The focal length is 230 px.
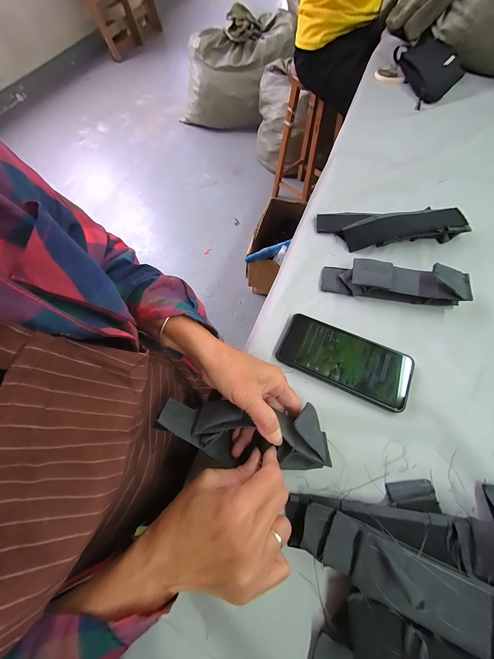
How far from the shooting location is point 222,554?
16.0 centimetres

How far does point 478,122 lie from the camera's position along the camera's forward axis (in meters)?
0.51

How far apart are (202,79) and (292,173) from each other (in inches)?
39.19

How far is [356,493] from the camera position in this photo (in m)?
0.24

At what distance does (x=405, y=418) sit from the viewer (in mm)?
267

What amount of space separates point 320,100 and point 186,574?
1450 mm

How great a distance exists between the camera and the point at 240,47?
1578 millimetres

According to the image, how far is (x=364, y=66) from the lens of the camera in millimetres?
753

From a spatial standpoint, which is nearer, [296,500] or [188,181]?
[296,500]

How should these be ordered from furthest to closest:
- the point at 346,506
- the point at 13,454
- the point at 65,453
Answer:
1. the point at 346,506
2. the point at 65,453
3. the point at 13,454

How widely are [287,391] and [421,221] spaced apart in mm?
356

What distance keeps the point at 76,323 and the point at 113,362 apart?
0.142 ft

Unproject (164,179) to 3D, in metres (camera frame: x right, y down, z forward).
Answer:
(-0.608, -1.100, 1.675)

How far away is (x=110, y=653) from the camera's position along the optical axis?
0.513 feet

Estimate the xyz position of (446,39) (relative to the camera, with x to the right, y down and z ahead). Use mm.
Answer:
(515, -747, 586)

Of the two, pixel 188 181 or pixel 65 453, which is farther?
pixel 188 181

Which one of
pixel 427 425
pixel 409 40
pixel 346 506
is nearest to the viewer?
pixel 346 506

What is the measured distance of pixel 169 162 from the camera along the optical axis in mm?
1741

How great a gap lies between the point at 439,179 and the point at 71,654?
762 millimetres

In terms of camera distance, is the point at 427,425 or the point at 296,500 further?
the point at 427,425

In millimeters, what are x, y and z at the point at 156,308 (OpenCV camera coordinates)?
(-100, -23, 252)

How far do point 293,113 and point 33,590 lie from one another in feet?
5.26

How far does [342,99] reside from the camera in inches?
35.34
